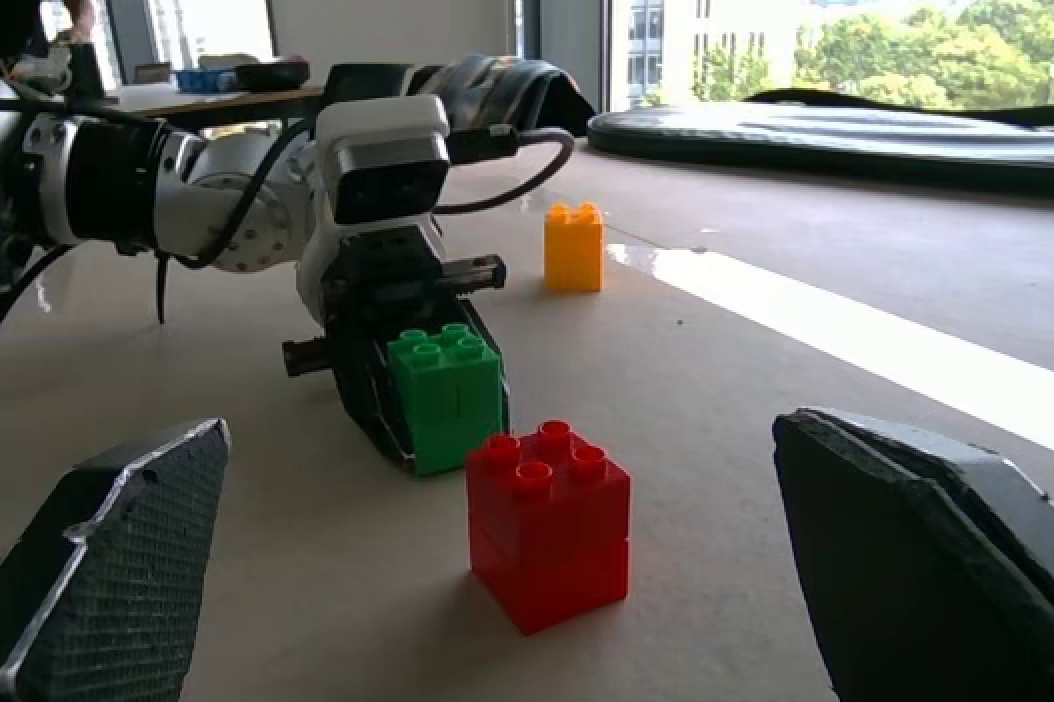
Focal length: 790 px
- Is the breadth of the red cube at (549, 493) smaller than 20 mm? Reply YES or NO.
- NO.
